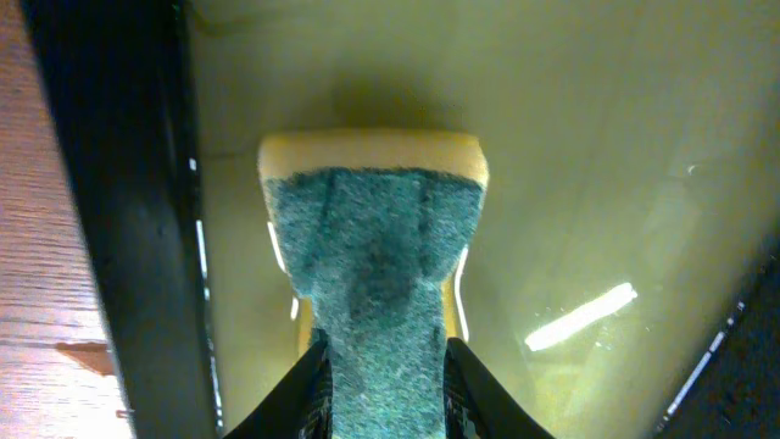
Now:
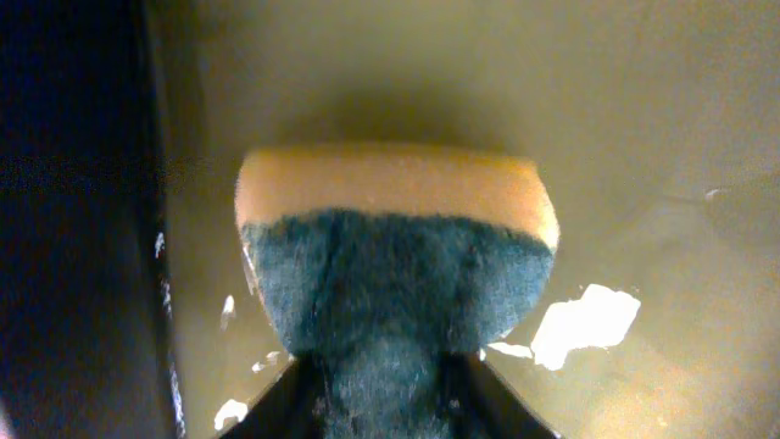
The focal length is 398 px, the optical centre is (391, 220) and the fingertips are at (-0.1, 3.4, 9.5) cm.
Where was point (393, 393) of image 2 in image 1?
[378, 309]
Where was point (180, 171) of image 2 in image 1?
[214, 157]
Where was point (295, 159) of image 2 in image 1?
[301, 140]
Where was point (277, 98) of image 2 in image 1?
[285, 88]
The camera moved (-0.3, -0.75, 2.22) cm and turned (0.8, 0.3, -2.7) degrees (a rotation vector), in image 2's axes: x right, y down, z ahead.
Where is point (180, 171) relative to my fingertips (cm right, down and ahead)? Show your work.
Match in image 1: (214, 157)
Lens distortion: small
With the camera's turn undone = (214, 157) rotated by (-0.8, -0.3, 2.7) degrees = (215, 154)
Disparity in x = 215 - 180 = 35 px
Pixels from centre = 215 - 391 = -176 px
Depth = (focal length · move right - pixels from centre · move ahead) / disparity = (398 · (-0.3) - (-176) · 2.22) / 35 = (-119.4 - (-390.72)) / 35 = 271.32 / 35 = 7.8 cm
Right of the camera = (x - centre x) · depth / focal length = (180 - 391) · 7.8 / 398 = -4.1 cm
Down from the camera = (y - centre y) · depth / focal length = (171 - 220) · 7.8 / 398 = -1.0 cm
Offset = (right, down, depth) - fingertips = (-4.1, -1.0, 7.8) - (-0.1, 3.4, 9.5) = (-4.0, -4.4, -1.7) cm
Between the fingers? no
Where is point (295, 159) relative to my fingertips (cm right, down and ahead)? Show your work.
Match in image 1: (301, 140)
Lens distortion: small
With the camera's turn undone = (301, 140) rotated by (-0.8, -0.3, 2.7) degrees = (303, 141)
Disparity in y = 141 - 159 = -18 px
Pixels from centre = 141 - 220 = -79 px
Depth = (focal length · move down - pixels from centre · move ahead) / disparity = (398 · (-0.75) - (-79) · 2.22) / (-18) = (-298.5 - (-175.38)) / (-18) = -123.12 / (-18) = 6.8 cm
Right of the camera = (x - centre x) · depth / focal length = (295 - 391) · 6.8 / 398 = -1.6 cm
Down from the camera = (y - centre y) · depth / focal length = (159 - 220) · 6.8 / 398 = -1.0 cm
Offset = (right, down, depth) - fingertips = (-1.6, -1.0, 6.8) - (-0.1, 3.4, 9.5) = (-1.5, -4.4, -2.7) cm
Between the fingers? no
